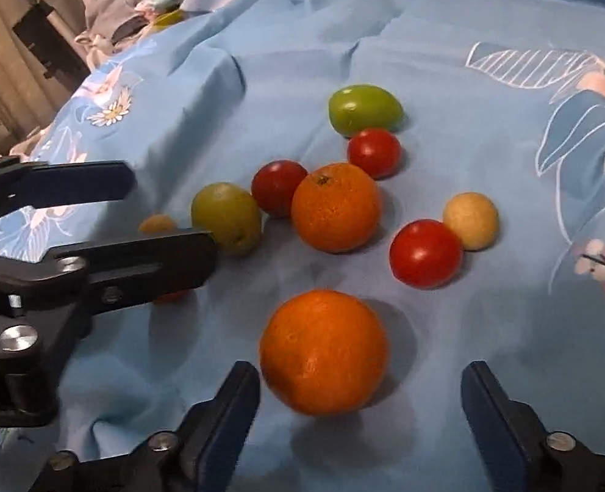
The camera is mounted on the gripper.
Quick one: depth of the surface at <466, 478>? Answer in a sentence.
The range from the camera to the surface at <466, 478> is 9.6 centimetres.

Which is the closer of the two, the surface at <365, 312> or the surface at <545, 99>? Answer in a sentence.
When the surface at <365, 312> and the surface at <545, 99> are compared by distance to the camera, the closer is the surface at <365, 312>.

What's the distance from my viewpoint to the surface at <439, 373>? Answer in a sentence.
The surface at <439, 373> has a depth from the camera of 12.8 centimetres.

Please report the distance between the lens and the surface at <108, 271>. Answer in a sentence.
The surface at <108, 271> is at a depth of 8.7 centimetres.

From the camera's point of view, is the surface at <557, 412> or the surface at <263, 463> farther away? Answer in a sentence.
When the surface at <263, 463> and the surface at <557, 412> are compared by camera distance, the farther is the surface at <263, 463>.

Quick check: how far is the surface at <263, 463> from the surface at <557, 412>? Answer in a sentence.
The Euclidean distance from the surface at <263, 463> to the surface at <557, 412> measures 10.7 centimetres.

